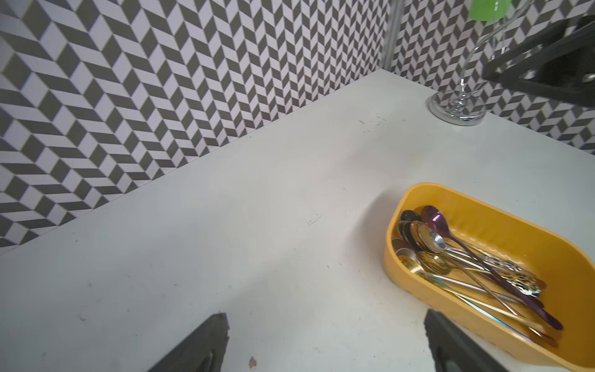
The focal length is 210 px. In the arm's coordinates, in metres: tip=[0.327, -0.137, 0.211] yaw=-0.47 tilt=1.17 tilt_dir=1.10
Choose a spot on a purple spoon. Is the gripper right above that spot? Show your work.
Purple spoon: at (432, 217)
Going straight down, the gripper lands at: (311, 357)
Offset right in the image ≈ 0.194 m
Offset up in the image ≈ 0.167 m
Image right, in the arm's axes = (cos(yaw), sin(yaw)) = (cos(-0.47), sin(-0.47)) = (0.892, -0.453)
Image up, in the arm's axes = (-sin(yaw), cos(yaw)) = (0.453, 0.892)
Move = offset right × image right + offset up × image up = 0.194 × (0.892, -0.453) + 0.167 × (0.453, 0.892) = (0.249, 0.061) m
Goal = tip + move = (0.327, -0.137) + (0.249, 0.061) = (0.576, -0.076) m
Length of the move = √(0.249² + 0.061²) = 0.256 m
Lined up (within 0.02 m)? 0.256 ≥ 0.02, so no
